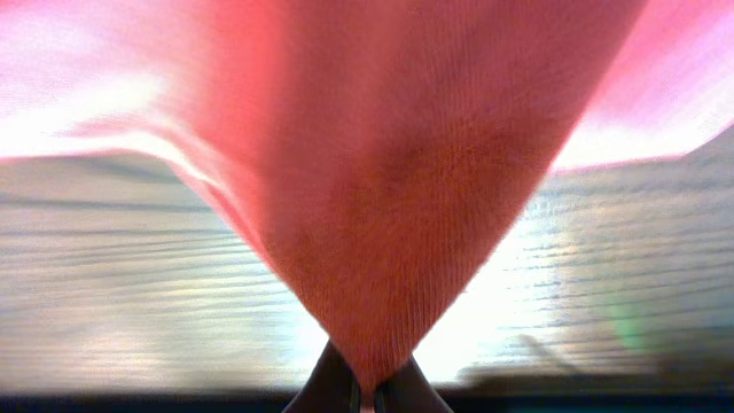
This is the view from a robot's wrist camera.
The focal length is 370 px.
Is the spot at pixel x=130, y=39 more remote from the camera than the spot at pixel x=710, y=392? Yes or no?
no
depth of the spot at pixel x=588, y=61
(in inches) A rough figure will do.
5 inches
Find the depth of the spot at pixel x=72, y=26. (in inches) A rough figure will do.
5 inches
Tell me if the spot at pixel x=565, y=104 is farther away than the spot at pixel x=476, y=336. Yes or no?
no
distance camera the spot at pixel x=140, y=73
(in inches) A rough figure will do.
6 inches
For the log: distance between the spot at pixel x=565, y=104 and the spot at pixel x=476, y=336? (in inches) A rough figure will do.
4 inches
